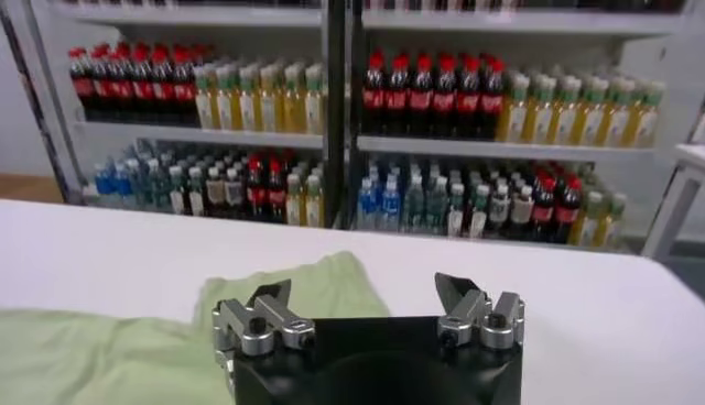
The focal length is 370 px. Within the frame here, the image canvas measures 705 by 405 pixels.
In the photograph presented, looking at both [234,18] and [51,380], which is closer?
[51,380]

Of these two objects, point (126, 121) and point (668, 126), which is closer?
point (668, 126)

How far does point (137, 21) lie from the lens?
1.131 meters

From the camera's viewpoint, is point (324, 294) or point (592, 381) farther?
point (324, 294)

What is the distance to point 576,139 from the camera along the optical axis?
110.3 centimetres

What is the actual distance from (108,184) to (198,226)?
1099 mm

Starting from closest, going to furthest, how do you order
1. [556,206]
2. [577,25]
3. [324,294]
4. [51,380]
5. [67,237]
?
[51,380], [324,294], [67,237], [577,25], [556,206]

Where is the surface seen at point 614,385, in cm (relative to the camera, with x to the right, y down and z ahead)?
(20.5, 14.2, 28.8)

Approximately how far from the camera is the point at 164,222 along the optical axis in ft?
1.617

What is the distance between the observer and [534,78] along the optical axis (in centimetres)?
108.1

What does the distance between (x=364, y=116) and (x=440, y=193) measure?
35.0cm

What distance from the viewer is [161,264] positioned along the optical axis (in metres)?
0.413

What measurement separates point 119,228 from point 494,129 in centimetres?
103.3

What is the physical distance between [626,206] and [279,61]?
4.067 feet

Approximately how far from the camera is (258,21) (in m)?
1.067

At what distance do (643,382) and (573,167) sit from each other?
1.183 meters

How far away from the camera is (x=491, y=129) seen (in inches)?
44.93

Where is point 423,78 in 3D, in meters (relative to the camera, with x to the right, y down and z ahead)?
(0.202, -0.388, 1.102)

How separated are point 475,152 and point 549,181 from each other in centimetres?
26.6

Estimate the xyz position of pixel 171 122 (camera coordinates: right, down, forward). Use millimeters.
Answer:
(-629, -286, 1232)

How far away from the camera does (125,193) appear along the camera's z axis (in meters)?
1.342

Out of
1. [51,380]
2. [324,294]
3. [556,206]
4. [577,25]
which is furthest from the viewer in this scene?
[556,206]

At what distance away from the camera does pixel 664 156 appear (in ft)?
3.439
